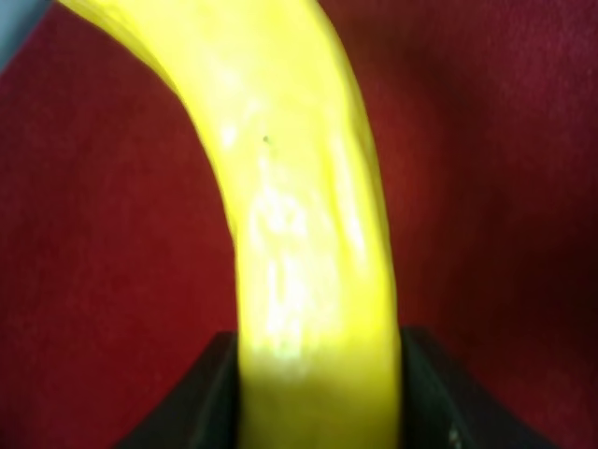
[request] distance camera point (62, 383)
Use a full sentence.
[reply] The distance between the lens and point (62, 383) is 27.3cm.
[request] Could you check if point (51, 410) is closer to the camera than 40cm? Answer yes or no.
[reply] yes
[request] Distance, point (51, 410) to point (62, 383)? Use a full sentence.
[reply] The Euclidean distance from point (51, 410) to point (62, 383) measures 1.3cm.
